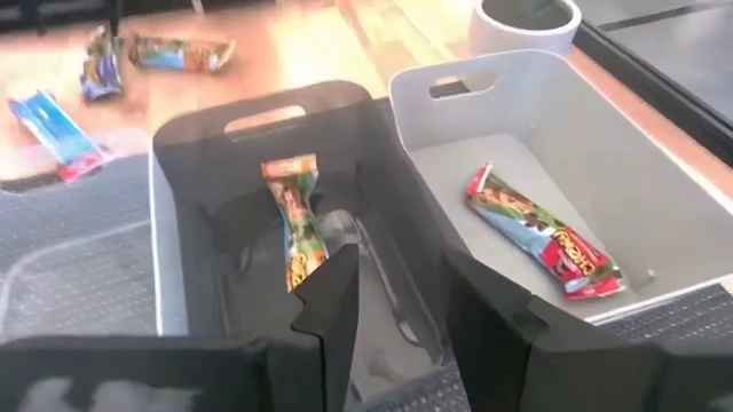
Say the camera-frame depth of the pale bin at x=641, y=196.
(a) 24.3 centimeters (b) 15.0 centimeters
(a)
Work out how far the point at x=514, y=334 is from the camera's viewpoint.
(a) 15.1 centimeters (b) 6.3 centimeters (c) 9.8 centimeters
(b)
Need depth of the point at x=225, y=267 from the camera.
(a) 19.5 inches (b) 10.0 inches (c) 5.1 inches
(b)
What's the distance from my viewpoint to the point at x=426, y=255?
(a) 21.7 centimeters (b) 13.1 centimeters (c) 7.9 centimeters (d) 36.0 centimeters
(a)
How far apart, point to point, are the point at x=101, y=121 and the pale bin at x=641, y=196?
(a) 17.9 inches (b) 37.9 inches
(a)
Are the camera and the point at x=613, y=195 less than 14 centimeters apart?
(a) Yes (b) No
(b)
